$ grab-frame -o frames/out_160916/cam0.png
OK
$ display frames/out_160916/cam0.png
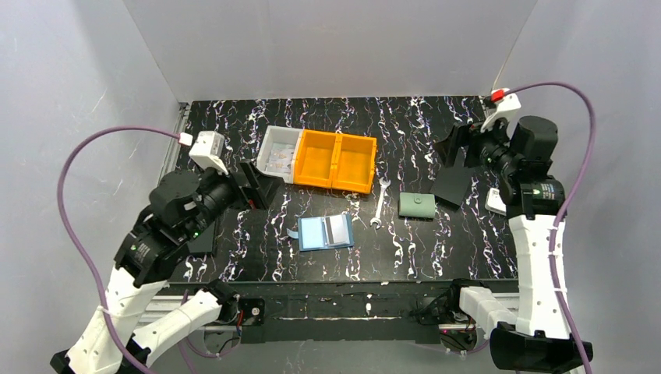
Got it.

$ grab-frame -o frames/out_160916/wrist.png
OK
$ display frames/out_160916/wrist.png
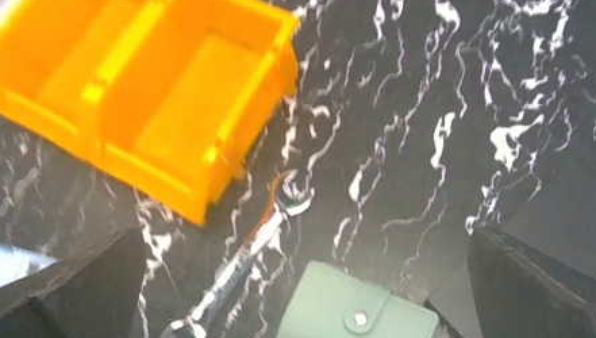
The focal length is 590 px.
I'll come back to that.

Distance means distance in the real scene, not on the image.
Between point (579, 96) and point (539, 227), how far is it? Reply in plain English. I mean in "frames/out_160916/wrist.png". The 3D distance between point (539, 227) and point (579, 96) comes to 134 mm.
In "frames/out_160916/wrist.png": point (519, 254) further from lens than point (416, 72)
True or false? false
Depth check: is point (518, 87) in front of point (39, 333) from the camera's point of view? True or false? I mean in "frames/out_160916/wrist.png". false
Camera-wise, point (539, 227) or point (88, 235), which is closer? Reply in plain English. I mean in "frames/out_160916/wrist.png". Of point (539, 227) and point (88, 235), the lower depth value goes to point (539, 227).
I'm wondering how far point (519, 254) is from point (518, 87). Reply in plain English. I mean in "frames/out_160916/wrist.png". Measured point to point, point (518, 87) and point (519, 254) are 424 mm apart.
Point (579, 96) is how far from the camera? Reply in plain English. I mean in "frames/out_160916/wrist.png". Along the camera's viewing axis, point (579, 96) is 492 mm out.
